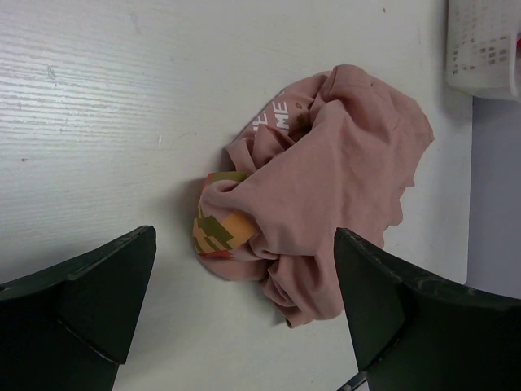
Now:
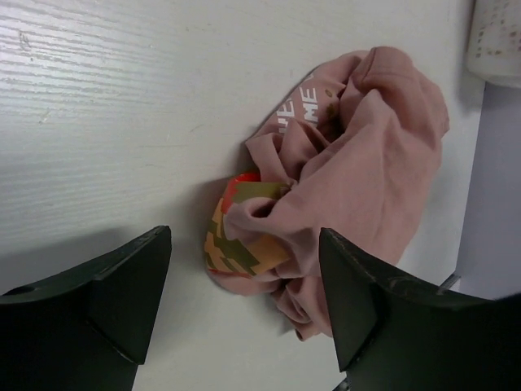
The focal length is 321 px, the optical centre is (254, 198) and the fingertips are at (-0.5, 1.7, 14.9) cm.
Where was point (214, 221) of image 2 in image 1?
[198, 207]
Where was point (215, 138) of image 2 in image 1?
[199, 144]
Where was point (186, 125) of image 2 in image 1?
[174, 132]
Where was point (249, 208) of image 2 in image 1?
[217, 186]
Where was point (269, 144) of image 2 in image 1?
[242, 146]
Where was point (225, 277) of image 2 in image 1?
[214, 261]
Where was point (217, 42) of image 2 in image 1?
[198, 68]
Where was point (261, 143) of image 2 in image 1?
[237, 146]
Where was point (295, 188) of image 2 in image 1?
[257, 174]
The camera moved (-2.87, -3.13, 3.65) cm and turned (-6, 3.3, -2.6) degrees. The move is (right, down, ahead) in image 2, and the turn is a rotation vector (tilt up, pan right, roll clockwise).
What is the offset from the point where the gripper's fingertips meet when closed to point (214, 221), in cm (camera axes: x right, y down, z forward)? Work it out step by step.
Match in image 1: (198, 207)
Lens distortion: small
Without the rotation = (198, 207) rotated by (6, -3.3, 2.6) degrees = (179, 170)
Shift in y = 170 - 221 = -51 px
Pixels from centre = 170 - 198 = -28 px
Depth = (focal length · move down - pixels from centre · move ahead) / shift = (321 · (-3.13) - (-28) · 3.65) / (-51) = (-1004.73 - (-102.2)) / (-51) = -902.53 / (-51) = 17.7 cm
Right of the camera = (x - centre x) · depth / focal length = (214 - 254) · 17.7 / 321 = -2.2 cm
Down from the camera = (y - centre y) · depth / focal length = (221 - 198) · 17.7 / 321 = 1.3 cm
From the fingertips = (right, down, depth) - fingertips = (-2.2, 1.3, 17.7) - (-0.5, 1.7, 14.9) = (-1.7, -0.4, 2.8) cm
Would closing now pinch that exact spot? no
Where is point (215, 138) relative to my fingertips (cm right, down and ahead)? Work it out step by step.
Match in image 1: (199, 144)
Lens distortion: small
Without the rotation = (199, 144) rotated by (6, -3.3, 2.6) degrees = (182, 105)
Shift in x = 182 - 215 = -33 px
Pixels from centre = 182 - 254 = -72 px
Depth = (focal length · move right - pixels from centre · move ahead) / shift = (321 · (-2.87) - (-72) · 3.65) / (-33) = (-921.27 - (-262.8)) / (-33) = -658.47 / (-33) = 20.0 cm
Right of the camera = (x - centre x) · depth / focal length = (215 - 254) · 20.0 / 321 = -2.4 cm
Down from the camera = (y - centre y) · depth / focal length = (138 - 198) · 20.0 / 321 = -3.7 cm
From the fingertips = (right, down, depth) - fingertips = (-2.4, -3.7, 20.0) - (-0.5, 1.7, 14.9) = (-1.9, -5.4, 5.1) cm
Would closing now pinch that exact spot? no
